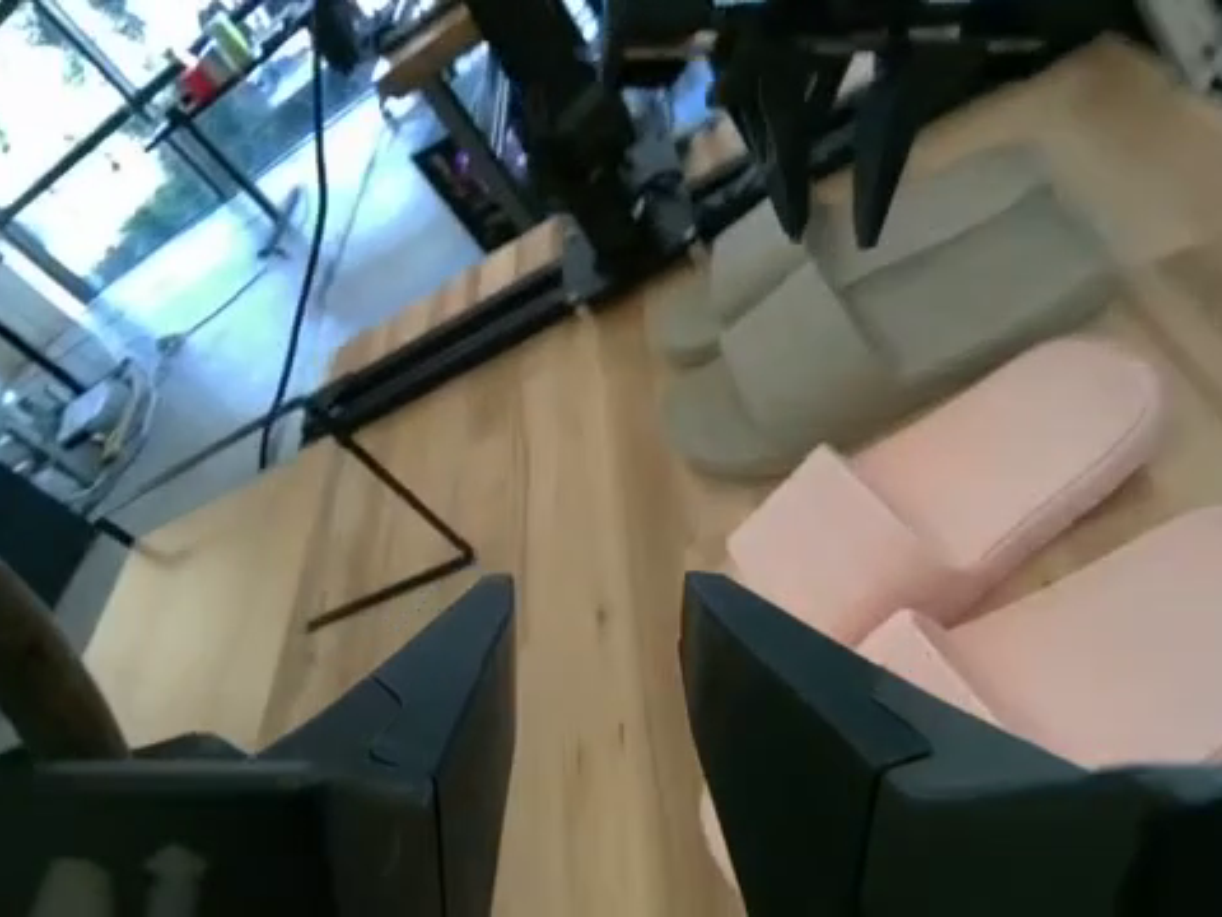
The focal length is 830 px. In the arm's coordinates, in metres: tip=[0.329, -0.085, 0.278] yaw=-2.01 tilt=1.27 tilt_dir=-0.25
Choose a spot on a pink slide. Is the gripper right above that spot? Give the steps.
Pink slide: pixel (892, 531)
Where the gripper would land: below the image
Gap right in the image ≈ 0.039 m
Gap up in the image ≈ 0.181 m
Image right, in the arm's axes = (cos(yaw), sin(yaw)) = (cos(-2.01), sin(-2.01)) = (-0.425, -0.905)
Image up, in the arm's axes = (-sin(yaw), cos(yaw)) = (0.905, -0.425)
Move = gap right × image right + gap up × image up = 0.039 × (-0.425, -0.905) + 0.181 × (0.905, -0.425) = (0.147, -0.112) m
Target = tip + move = (0.329, -0.085) + (0.147, -0.112) = (0.476, -0.197) m
Length of the move = √(0.147² + (-0.112)²) = 0.185 m
Lined up (within 0.02 m)? 0.185 ≥ 0.02, so no
